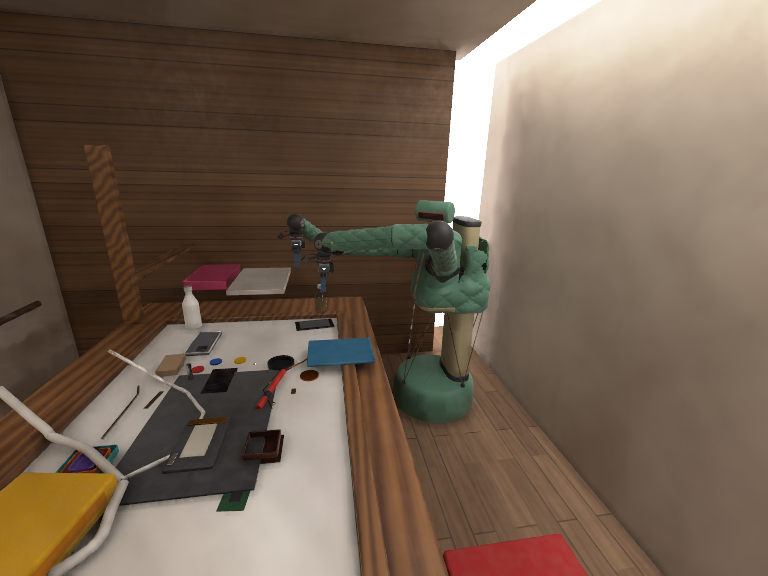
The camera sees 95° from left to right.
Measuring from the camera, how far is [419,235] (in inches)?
51.71

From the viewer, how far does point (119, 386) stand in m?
1.205

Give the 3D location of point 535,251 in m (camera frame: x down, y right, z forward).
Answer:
(-0.225, 0.935, 2.175)

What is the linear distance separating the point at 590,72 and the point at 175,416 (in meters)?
2.245

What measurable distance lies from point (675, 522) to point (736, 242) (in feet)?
3.462

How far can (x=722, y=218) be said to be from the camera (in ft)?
3.774

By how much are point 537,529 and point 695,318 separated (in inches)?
42.99

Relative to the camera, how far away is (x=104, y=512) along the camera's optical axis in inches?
30.33

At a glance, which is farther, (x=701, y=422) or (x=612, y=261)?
(x=612, y=261)

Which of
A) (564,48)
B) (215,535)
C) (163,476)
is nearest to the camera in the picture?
(215,535)

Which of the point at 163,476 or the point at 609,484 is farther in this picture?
the point at 609,484

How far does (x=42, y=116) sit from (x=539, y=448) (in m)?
3.511

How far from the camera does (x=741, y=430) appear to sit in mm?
1113

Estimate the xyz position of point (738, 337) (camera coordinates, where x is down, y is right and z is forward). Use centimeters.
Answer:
(15.6, 112.0, 111.5)

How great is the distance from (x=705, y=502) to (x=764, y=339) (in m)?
0.619

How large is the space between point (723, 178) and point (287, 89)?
225.1cm

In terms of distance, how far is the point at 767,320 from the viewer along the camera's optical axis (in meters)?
1.040

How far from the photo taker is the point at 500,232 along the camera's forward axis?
2601mm

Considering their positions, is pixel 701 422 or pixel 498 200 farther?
pixel 498 200

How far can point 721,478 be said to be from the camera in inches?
46.22

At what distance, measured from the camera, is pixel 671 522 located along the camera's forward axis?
53.19 inches

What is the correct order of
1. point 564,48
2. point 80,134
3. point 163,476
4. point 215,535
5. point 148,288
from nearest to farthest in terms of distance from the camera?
point 215,535 < point 163,476 < point 564,48 < point 80,134 < point 148,288

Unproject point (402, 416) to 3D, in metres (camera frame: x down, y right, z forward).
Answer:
(0.818, 0.118, 2.246)
